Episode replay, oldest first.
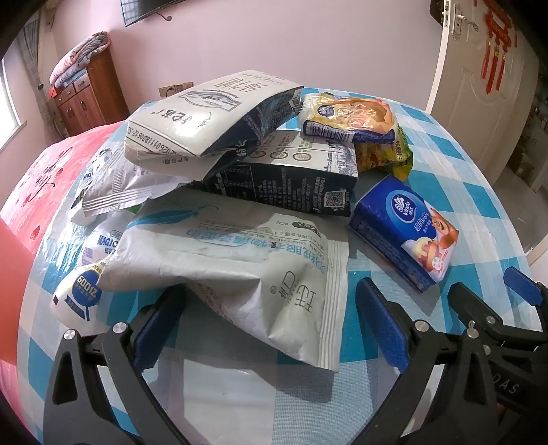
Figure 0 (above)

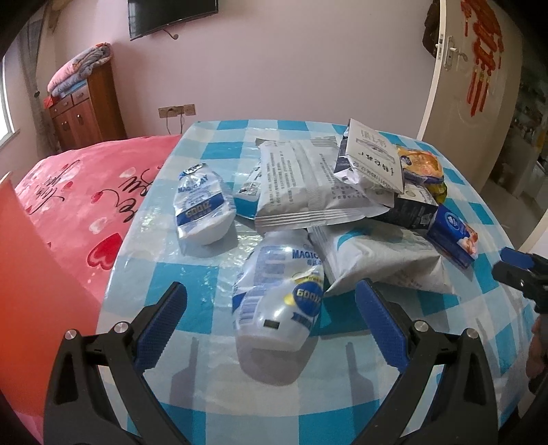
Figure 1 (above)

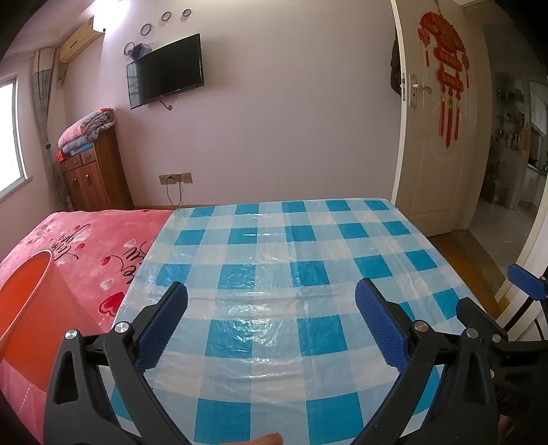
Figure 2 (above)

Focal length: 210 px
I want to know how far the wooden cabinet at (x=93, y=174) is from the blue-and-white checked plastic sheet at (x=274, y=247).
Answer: 2040 millimetres
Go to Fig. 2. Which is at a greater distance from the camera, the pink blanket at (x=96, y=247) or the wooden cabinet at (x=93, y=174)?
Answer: That would be the wooden cabinet.
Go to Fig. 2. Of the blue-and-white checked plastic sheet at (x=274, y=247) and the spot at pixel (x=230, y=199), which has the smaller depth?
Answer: Pretty sure it's the blue-and-white checked plastic sheet at (x=274, y=247).
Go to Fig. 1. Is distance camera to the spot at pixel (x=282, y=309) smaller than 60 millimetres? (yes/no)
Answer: No.
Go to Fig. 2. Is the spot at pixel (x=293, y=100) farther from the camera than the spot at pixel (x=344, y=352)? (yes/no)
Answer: Yes.
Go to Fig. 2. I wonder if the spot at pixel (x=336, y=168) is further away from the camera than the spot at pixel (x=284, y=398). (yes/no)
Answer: Yes.
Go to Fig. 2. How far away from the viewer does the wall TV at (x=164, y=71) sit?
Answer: Looks like 1092 millimetres.
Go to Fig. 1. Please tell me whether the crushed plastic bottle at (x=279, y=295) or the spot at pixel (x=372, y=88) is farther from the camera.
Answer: The spot at pixel (x=372, y=88) is deeper.
